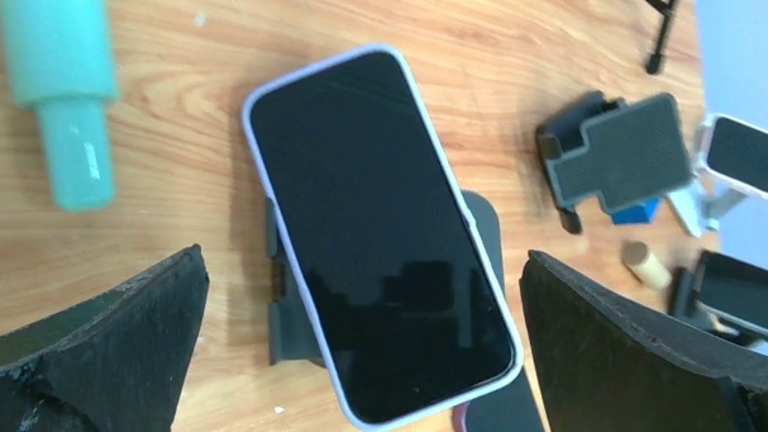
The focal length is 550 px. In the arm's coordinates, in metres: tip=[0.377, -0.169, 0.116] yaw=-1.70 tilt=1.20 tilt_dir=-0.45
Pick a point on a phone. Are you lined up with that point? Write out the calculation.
Phone: pixel (413, 326)
Going straight down, the gripper lands at: (208, 275)
Gap right in the image ≈ 0.060 m
Gap up in the image ≈ -0.019 m
Image right, in the arm's axes = (cos(yaw), sin(yaw)) = (cos(-1.70), sin(-1.70)) = (-0.129, -0.992)
Image up, in the arm's axes = (-sin(yaw), cos(yaw)) = (0.992, -0.129)
Move = gap right * image right + gap up * image up = 0.060 * (-0.129, -0.992) + (-0.019) * (0.992, -0.129) = (-0.027, -0.057) m
New position = tip + move = (0.377, -0.169) + (-0.027, -0.057) = (0.350, -0.226) m
Length of the move = sqrt((-0.027)^2 + (-0.057)^2) = 0.063 m
Lined up (within 0.02 m)? 0.063 >= 0.02, so no
